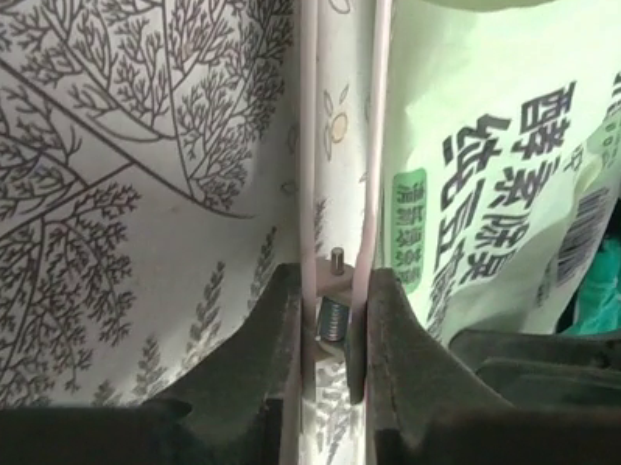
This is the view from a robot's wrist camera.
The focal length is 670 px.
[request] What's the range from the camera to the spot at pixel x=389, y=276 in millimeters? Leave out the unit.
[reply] 135
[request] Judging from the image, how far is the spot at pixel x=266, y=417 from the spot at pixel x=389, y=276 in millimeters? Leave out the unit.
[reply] 67
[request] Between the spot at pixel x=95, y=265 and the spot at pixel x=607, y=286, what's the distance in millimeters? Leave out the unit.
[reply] 583
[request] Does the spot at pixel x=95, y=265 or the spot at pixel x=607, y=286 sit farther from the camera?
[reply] spot at pixel x=607, y=286
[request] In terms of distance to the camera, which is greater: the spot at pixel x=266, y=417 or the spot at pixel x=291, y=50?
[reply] spot at pixel x=291, y=50
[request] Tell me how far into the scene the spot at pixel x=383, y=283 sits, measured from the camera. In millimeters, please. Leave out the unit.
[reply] 130
